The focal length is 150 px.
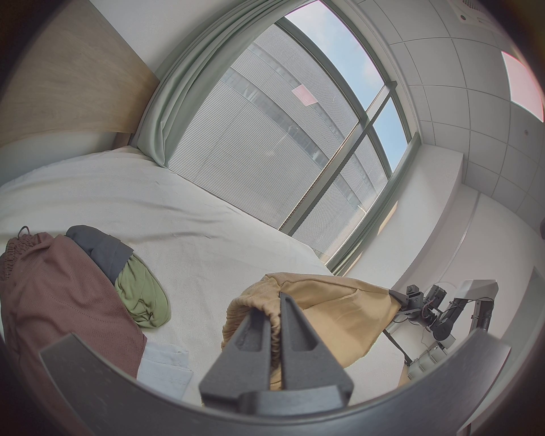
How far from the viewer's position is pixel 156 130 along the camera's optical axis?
0.69 meters

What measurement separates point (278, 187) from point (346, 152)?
33.28 inches

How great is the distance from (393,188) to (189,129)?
2.57 m

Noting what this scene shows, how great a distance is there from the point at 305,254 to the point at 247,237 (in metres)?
0.68

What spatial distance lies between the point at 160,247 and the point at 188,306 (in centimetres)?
18.7

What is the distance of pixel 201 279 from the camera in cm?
36.9

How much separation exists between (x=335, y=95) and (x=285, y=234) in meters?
1.59

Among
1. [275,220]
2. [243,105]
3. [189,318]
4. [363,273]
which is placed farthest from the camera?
[363,273]

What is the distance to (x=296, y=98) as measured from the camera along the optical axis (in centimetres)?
110.6

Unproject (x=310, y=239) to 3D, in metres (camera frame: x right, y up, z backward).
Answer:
(0.477, -0.260, -1.780)

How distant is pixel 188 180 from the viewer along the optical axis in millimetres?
1093

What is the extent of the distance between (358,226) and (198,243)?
2059 millimetres

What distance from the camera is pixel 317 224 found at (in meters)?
1.72

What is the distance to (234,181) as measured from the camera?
4.111ft

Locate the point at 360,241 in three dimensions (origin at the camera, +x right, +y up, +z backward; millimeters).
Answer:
(1260, -324, -1892)

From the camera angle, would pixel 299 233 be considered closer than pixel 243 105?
No

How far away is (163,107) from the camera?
634 mm

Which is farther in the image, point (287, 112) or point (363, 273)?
point (363, 273)

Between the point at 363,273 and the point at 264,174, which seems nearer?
the point at 264,174

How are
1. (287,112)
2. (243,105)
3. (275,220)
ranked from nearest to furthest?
1. (243,105)
2. (287,112)
3. (275,220)

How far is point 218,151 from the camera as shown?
1.10 m

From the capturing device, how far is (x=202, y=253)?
46.1 centimetres

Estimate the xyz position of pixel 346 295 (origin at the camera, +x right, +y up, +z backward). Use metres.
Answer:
(0.084, -0.087, -0.143)
